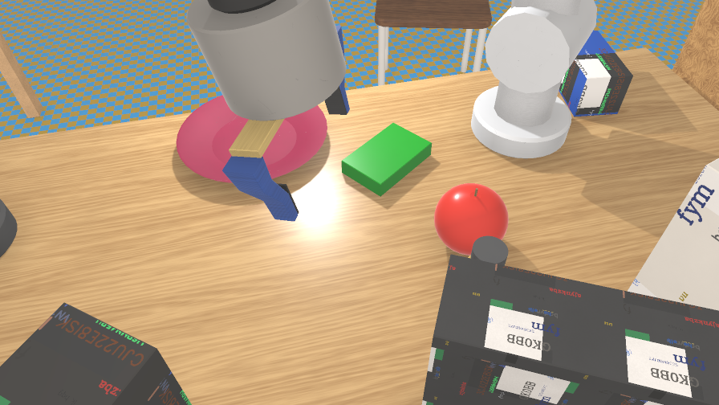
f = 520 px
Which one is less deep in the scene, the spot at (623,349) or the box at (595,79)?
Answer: The closer one is the spot at (623,349).
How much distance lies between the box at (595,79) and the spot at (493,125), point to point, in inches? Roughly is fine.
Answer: I'd say 6 in.
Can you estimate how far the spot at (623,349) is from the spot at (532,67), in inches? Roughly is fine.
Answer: ~16 in
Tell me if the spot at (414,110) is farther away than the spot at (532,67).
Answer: yes
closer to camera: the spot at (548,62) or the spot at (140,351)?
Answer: Looks like the spot at (140,351).
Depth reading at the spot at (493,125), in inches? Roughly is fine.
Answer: 27 in or so.
